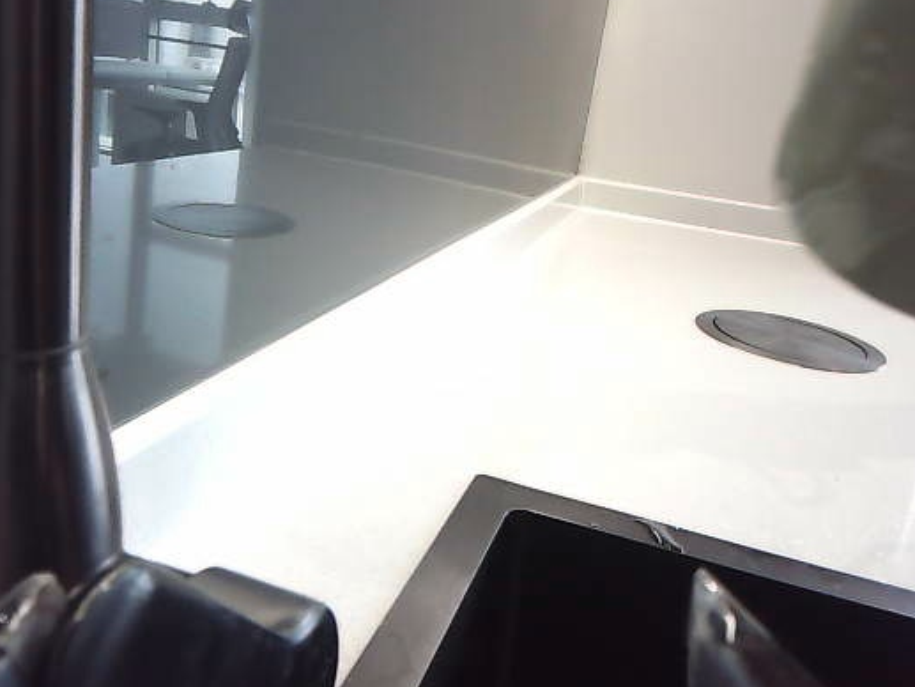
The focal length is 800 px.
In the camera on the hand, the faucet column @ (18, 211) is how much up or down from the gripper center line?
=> 14 mm up
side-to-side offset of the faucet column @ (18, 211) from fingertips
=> 77 mm to the left
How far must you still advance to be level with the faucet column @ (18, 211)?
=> 82 mm
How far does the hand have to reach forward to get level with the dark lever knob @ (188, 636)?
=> 14 mm
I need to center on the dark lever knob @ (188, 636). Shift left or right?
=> left
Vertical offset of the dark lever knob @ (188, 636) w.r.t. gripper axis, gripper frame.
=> 24 mm down
